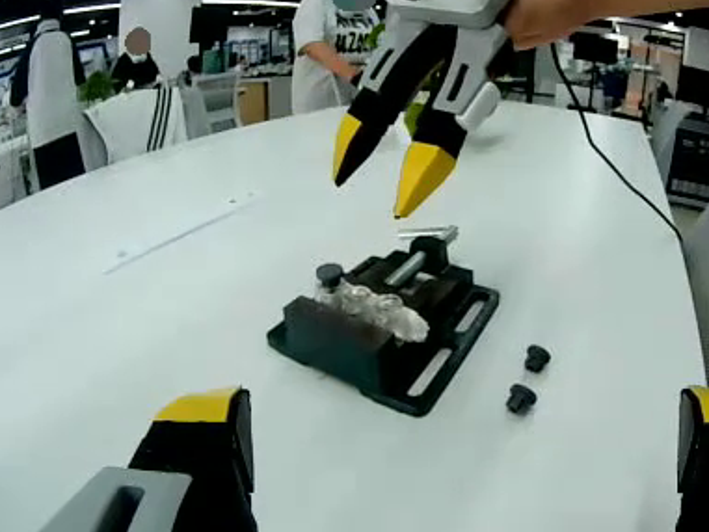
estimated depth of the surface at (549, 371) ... 25.3 cm
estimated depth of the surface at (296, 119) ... 127.6 cm
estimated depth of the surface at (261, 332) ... 32.3 cm
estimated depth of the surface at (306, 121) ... 125.3 cm
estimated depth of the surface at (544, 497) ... 17.0 cm
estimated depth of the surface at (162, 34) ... 456.2 cm
